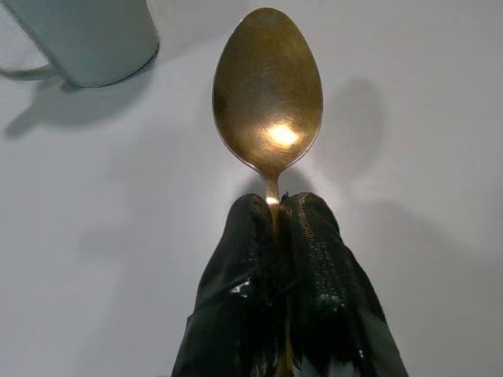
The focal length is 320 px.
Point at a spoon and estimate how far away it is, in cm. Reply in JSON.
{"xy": [269, 93], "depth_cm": 11.8}
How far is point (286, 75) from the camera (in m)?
0.118
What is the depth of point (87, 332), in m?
0.134
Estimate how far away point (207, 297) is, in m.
0.063
